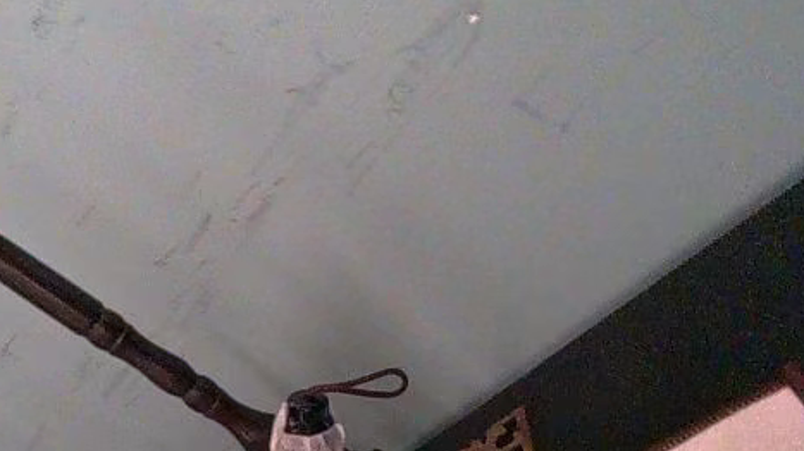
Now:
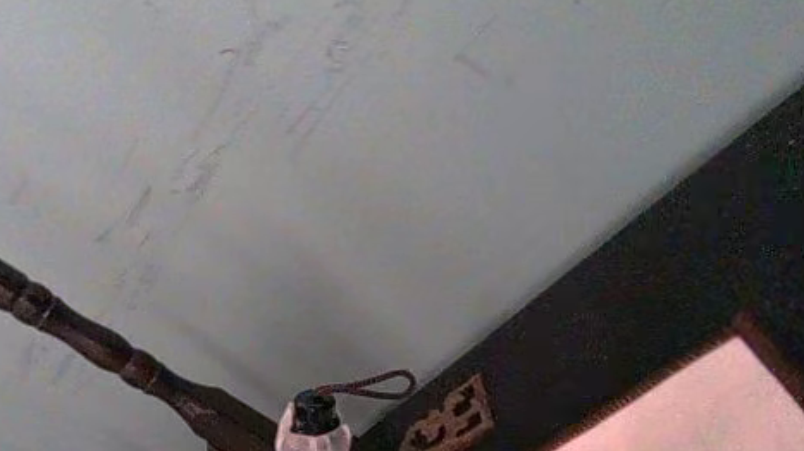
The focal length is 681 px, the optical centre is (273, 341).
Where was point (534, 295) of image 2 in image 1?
[580, 332]
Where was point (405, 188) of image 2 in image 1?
[457, 224]
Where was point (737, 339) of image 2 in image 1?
[787, 390]
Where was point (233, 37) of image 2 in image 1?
[299, 77]
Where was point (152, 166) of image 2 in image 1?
[214, 195]
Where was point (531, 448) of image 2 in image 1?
out of view
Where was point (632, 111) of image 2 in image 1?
[686, 157]
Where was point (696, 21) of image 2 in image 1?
[754, 74]
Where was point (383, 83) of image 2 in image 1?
[441, 124]
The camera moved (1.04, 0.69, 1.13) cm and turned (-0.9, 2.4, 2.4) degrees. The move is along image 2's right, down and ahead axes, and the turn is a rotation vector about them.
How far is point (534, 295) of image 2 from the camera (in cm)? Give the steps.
Same point in image 1: (580, 332)
Lens distortion: small
With the camera's turn undone = (580, 332) rotated by (0.9, -2.4, -2.4) degrees = (546, 310)
Parallax in y = 310 − 295 = 15 px
Pixels from centre = 310 − 341 = -31 px
Depth = (focal length × move down − pixels from centre × move ahead) / parallax = (681 × 0.69 − (-31) × 1.13) / 15 = (469.89 − (-35.03)) / 15 = 504.92 / 15 = 33.7 cm
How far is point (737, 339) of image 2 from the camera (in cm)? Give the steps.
Same point in image 1: (787, 390)
Lens distortion: small
With the camera's turn undone = (787, 390) rotated by (0.9, -2.4, -2.4) degrees = (745, 358)
Parallax in y = 358 − 339 = 19 px
Pixels from centre = 358 − 341 = 17 px
Depth = (focal length × move down − pixels from centre × move ahead) / parallax = (681 × 0.69 − 17 × 1.13) / 19 = (469.89 − 19.21) / 19 = 450.68 / 19 = 23.7 cm
